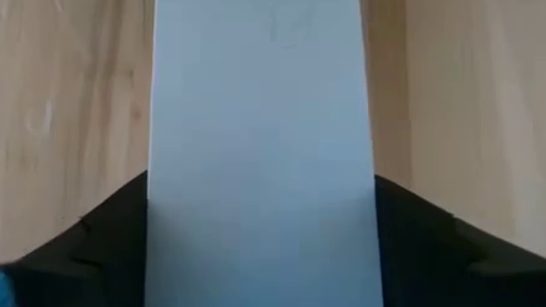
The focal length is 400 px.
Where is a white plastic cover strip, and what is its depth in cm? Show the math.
Pixel: (263, 243)
Endpoints: (151, 143), (369, 143)
Apparent size = 369 − 151 = 218 px
Actual size ≈ 5.1 cm
Depth = focal length × actual size ÷ apparent size = 400 × 5.1 ÷ 218 = 9.4 cm
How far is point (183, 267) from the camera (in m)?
0.086
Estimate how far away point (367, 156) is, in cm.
9.3
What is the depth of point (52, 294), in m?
0.053
